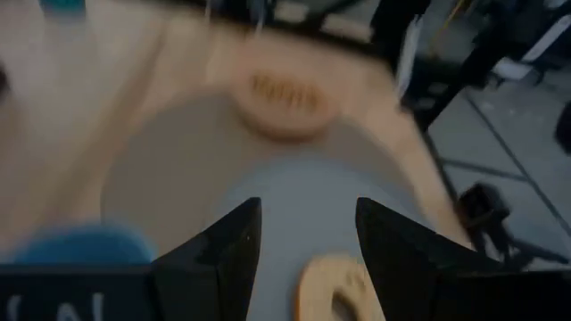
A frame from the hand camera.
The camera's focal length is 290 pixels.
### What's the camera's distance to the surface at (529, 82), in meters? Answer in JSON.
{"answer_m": 3.044}

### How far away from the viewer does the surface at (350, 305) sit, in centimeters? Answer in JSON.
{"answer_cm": 25.6}

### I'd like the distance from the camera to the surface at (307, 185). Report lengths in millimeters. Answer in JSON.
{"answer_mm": 350}

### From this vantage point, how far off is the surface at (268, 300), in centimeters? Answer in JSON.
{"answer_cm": 25.2}

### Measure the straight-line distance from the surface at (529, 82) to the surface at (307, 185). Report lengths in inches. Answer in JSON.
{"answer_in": 150.3}

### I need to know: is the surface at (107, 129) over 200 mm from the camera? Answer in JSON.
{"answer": true}

